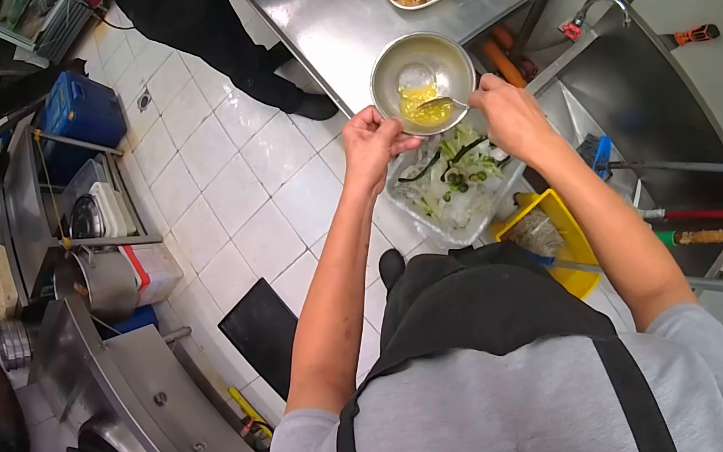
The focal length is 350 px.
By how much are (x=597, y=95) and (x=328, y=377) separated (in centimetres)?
110.4

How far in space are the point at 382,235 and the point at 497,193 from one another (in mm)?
558

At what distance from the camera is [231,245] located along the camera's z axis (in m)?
1.526

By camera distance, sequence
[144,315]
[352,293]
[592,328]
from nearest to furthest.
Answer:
[592,328], [352,293], [144,315]

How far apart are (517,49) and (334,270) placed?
3.383 feet

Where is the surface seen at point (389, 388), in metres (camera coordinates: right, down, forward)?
(0.020, 0.139, 0.277)

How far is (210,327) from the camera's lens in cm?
153.3

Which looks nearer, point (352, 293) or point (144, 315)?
point (352, 293)

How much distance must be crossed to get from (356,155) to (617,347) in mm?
376

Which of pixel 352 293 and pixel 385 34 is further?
pixel 385 34

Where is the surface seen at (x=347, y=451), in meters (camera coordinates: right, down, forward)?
(-0.017, 0.173, 0.228)

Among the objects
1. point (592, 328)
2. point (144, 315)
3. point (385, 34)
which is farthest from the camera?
point (144, 315)

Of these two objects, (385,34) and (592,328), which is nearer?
(592,328)

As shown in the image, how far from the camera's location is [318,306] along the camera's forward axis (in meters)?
0.429

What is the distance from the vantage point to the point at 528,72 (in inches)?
42.71

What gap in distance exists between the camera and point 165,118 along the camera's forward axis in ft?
5.156

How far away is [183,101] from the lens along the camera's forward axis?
5.089 ft

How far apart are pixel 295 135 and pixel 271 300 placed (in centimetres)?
73.0

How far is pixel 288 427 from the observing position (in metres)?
0.314

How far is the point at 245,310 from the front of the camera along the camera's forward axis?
153.5cm

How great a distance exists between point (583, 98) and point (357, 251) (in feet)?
3.210

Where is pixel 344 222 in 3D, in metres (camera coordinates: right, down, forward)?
(-0.022, -0.004, 0.455)

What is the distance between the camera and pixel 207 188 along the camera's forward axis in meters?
1.548
